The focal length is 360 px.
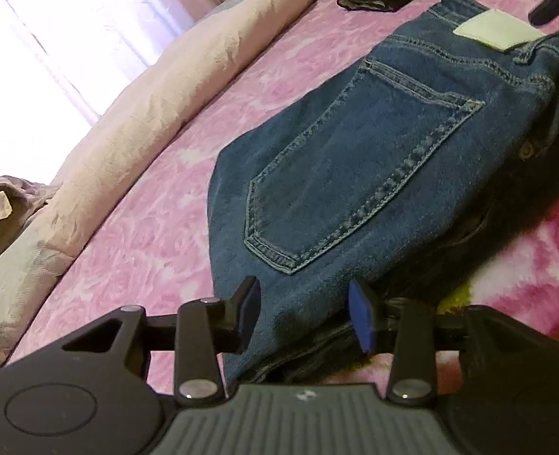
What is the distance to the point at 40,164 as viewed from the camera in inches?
48.26

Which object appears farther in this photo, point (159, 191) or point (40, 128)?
point (40, 128)

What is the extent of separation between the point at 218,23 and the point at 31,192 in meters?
0.614

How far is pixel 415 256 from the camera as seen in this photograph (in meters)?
0.167

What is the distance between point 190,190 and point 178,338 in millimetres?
397

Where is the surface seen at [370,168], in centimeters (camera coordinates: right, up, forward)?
(5.3, 3.5, 20.5)

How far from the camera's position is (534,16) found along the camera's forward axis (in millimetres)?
167

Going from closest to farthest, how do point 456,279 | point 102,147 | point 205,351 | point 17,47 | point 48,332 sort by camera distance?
point 205,351 → point 456,279 → point 48,332 → point 102,147 → point 17,47

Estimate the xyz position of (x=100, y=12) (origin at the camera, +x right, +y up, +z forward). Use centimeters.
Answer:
(-78.4, 88.0, 119.3)

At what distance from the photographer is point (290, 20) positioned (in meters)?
0.757

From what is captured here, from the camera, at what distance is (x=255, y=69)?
673 mm

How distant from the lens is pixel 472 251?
171 mm

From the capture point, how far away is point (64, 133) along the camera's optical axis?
1.260 m

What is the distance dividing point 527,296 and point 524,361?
0.107 m

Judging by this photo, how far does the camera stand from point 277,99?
0.497m

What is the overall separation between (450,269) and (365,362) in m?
0.066

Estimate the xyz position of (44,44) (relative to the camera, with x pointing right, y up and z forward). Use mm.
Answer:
(-981, 707, 1100)

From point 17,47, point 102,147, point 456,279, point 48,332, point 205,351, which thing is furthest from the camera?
point 17,47

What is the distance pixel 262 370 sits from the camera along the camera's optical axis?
0.178m

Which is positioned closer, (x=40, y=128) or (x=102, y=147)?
(x=102, y=147)

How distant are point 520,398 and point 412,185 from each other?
0.450 ft

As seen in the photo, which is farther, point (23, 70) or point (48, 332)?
point (23, 70)

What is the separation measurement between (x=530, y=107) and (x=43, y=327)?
0.671m
